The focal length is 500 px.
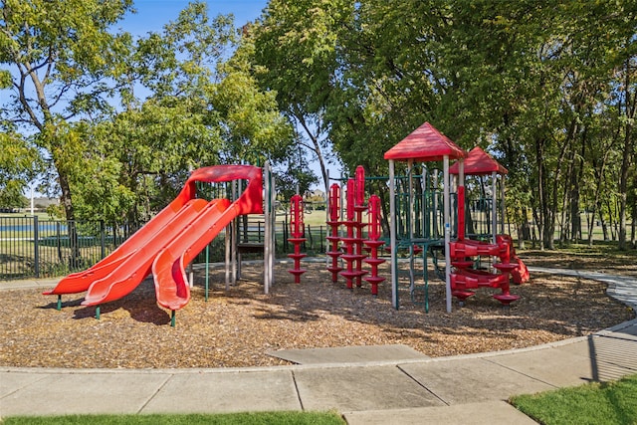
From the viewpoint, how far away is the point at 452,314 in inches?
372

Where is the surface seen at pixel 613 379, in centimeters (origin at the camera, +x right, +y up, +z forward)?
(314, -178, 535)

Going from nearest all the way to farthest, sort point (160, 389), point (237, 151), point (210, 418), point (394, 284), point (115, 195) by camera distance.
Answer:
point (210, 418)
point (160, 389)
point (394, 284)
point (115, 195)
point (237, 151)

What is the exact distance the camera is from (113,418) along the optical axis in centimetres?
420

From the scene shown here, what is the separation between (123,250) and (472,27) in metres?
14.2

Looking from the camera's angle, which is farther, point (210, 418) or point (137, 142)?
point (137, 142)

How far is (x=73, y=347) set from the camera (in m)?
7.00

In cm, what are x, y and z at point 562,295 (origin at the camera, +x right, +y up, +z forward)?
(543, -184, 1117)

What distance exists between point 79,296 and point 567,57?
14591 mm

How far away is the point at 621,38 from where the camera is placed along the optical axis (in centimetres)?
1410

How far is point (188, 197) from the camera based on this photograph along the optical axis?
12.9m

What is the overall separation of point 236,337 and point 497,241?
278 inches

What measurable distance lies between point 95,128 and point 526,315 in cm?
1391

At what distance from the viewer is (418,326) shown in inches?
330

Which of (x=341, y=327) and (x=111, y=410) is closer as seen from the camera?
(x=111, y=410)

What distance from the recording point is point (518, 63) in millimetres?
16188

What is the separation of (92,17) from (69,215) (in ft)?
23.4

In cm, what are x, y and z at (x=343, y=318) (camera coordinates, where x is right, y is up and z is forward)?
(46, -191, 911)

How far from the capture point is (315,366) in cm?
590

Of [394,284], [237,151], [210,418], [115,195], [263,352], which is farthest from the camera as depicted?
[237,151]

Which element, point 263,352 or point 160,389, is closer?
point 160,389

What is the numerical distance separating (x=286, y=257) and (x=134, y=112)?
8260mm

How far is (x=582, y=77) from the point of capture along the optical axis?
18.1 metres
